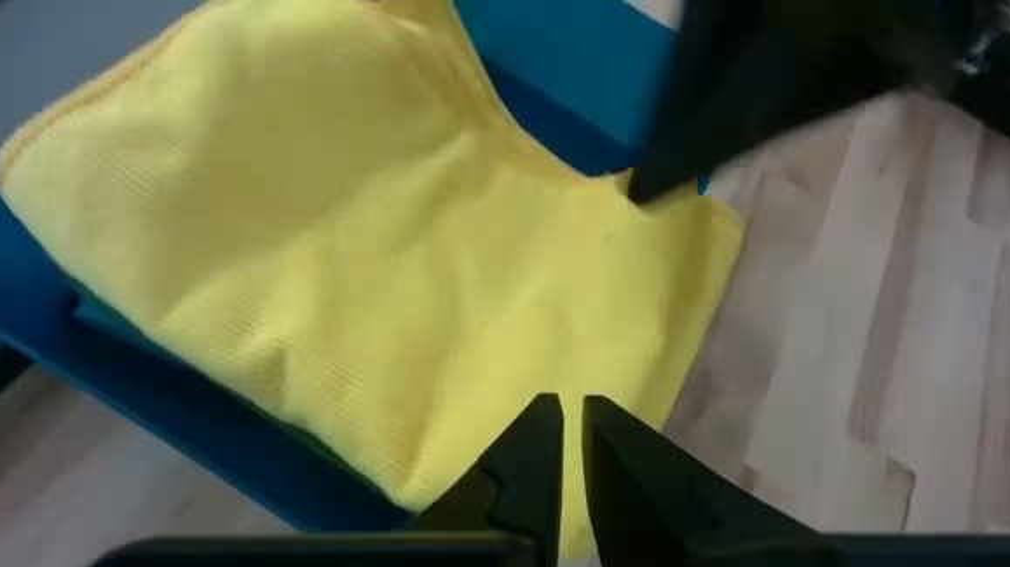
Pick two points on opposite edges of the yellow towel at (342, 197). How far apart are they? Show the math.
Physical size: about 18.8 cm
Opposite edges: (131, 56), (665, 413)
Size in pixels = sqrt((665 - 131)^2 + (413 - 56)^2) = 642 px
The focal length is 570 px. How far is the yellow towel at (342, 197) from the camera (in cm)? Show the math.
Distance from the camera = focal length * physical size / size in pixels = 570 * 18.8 / 642 = 16.7 cm
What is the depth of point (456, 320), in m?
0.19
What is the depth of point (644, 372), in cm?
17.5
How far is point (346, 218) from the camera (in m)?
0.19
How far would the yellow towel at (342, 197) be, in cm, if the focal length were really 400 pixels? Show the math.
Distance from the camera = focal length * physical size / size in pixels = 400 * 18.8 / 642 = 11.7 cm
